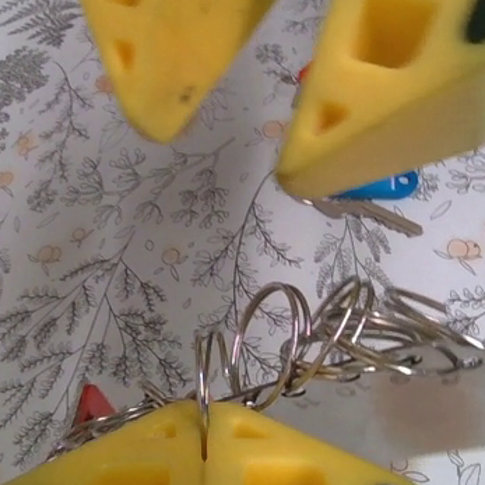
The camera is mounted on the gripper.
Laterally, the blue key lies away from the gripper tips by 0.098m right.
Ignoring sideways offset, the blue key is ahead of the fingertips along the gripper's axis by 0.176m.
